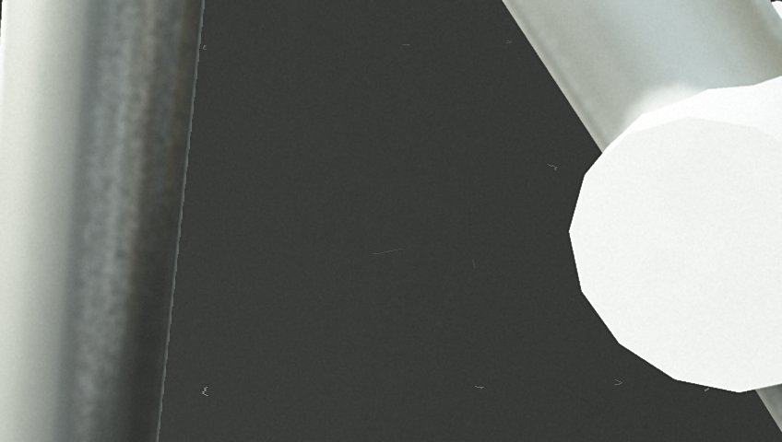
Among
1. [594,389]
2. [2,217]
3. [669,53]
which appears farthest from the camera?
[594,389]

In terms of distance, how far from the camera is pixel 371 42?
3.984 ft

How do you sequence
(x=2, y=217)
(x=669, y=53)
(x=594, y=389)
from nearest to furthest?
(x=669, y=53) < (x=2, y=217) < (x=594, y=389)

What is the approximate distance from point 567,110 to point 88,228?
0.656m

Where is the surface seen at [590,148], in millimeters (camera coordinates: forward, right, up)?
(1091, 99, 36)

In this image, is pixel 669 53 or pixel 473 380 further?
pixel 473 380

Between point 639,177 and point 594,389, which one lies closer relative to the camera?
point 639,177

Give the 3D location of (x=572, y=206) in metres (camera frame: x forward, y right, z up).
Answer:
(1.034, 0.085, 0.007)

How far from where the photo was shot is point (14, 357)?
521 mm

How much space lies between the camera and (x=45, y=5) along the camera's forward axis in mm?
472

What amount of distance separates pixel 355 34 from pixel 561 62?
31.60 inches

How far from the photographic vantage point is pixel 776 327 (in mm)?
418

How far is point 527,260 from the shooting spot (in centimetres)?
98.7

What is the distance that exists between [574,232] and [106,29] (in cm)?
11.5

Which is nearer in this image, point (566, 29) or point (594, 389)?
point (566, 29)

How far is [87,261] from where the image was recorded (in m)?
0.502

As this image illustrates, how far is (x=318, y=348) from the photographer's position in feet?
3.016

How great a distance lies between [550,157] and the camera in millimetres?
1083

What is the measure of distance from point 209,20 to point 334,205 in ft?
0.807

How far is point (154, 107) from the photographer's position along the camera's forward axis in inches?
19.18

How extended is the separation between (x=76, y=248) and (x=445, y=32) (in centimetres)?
74.2

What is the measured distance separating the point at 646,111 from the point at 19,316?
170 millimetres

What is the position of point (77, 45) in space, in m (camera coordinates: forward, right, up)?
(0.474, -0.068, 0.038)
